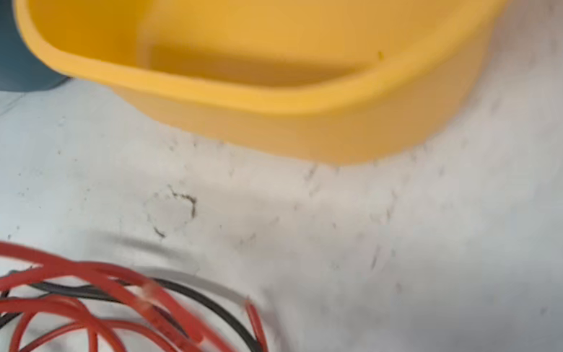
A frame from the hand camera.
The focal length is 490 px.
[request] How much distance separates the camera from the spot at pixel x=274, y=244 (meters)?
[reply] 0.175 m
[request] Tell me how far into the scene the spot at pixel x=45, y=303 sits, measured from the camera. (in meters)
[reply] 0.170 m
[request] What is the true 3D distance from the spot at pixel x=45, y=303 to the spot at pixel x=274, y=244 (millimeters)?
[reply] 89 mm
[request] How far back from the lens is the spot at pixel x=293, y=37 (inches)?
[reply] 7.9 in
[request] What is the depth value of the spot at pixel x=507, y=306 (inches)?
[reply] 5.9 in
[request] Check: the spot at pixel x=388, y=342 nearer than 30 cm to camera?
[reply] Yes
